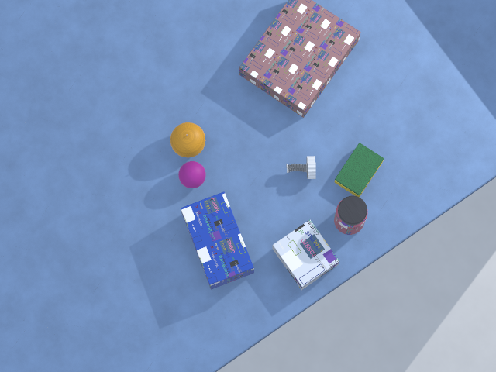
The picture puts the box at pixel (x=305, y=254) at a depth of two hundred seventy-six centimetres.
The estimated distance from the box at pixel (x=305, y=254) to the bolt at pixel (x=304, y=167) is nineteen centimetres.
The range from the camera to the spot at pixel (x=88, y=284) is two hundred seventy-nine centimetres.
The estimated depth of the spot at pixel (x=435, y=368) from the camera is three hundred thirty-eight centimetres.
